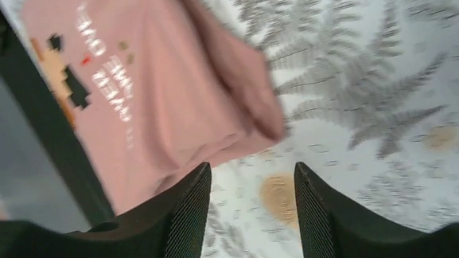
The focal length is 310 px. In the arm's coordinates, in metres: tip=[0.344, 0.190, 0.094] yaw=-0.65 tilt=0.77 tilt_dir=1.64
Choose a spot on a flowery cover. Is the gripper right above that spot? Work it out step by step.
Flowery cover: at (380, 29)
Spot straight below the gripper: (316, 124)
Error right in the image ≈ 0.034 m
Error up in the image ≈ 0.062 m
Image right, in the arm's axes = (cos(yaw), sin(yaw)) = (cos(-0.65), sin(-0.65)) = (0.796, -0.605)
Image up, in the arm's axes = (-sin(yaw), cos(yaw)) = (0.605, 0.796)
Move = error right × image right + error up × image up = 0.034 × (0.796, -0.605) + 0.062 × (0.605, 0.796) = (0.065, 0.029) m
Goal = tip + move = (0.344, 0.190) + (0.065, 0.029) = (0.409, 0.219) m
Length of the move = √(0.065² + 0.029²) = 0.071 m
Lined up (within 0.02 m)? 0.071 ≥ 0.02, so no
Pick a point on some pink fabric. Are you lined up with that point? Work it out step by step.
Pink fabric: at (161, 93)
Spot straight below the gripper: (316, 124)
Error right in the image ≈ -0.120 m
Error up in the image ≈ 0.013 m
Image right, in the arm's axes = (cos(yaw), sin(yaw)) = (cos(-0.65), sin(-0.65)) = (0.796, -0.605)
Image up, in the arm's axes = (-sin(yaw), cos(yaw)) = (0.605, 0.796)
Move = error right × image right + error up × image up = -0.120 × (0.796, -0.605) + 0.013 × (0.605, 0.796) = (-0.088, 0.083) m
Goal = tip + move = (0.344, 0.190) + (-0.088, 0.083) = (0.256, 0.273) m
Length of the move = √((-0.088)² + 0.083²) = 0.121 m
Lined up (within 0.02 m)? 0.121 ≥ 0.02, so no
